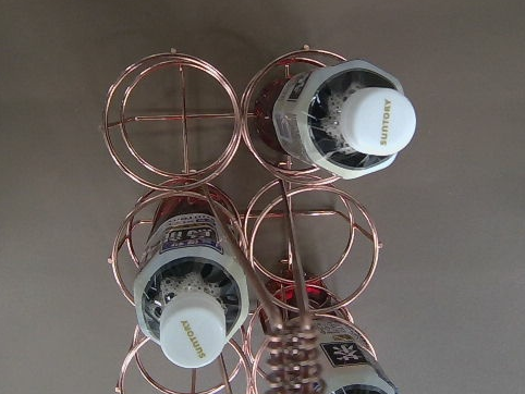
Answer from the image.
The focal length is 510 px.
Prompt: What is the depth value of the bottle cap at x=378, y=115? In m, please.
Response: 0.230 metres

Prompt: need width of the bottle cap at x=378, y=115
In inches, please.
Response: 1.3 inches

